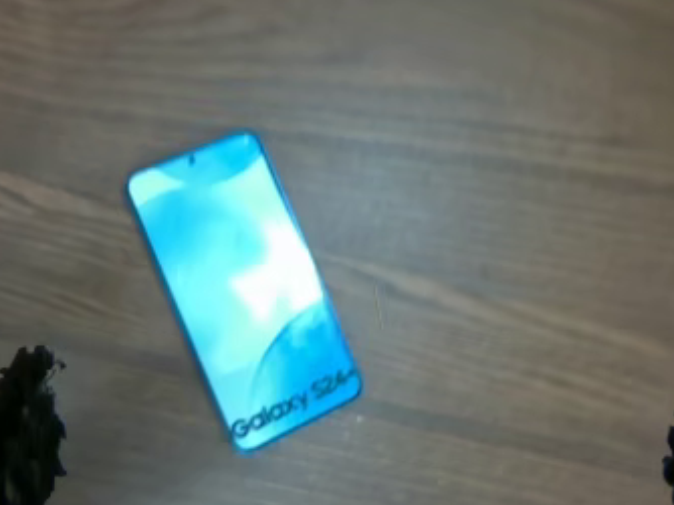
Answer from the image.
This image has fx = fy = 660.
Identify whether the phone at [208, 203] is left or right of the gripper in the image.
=> left
Going 0.5 meters along the direction the fingers point: short of the phone still? Yes or no?
=> no
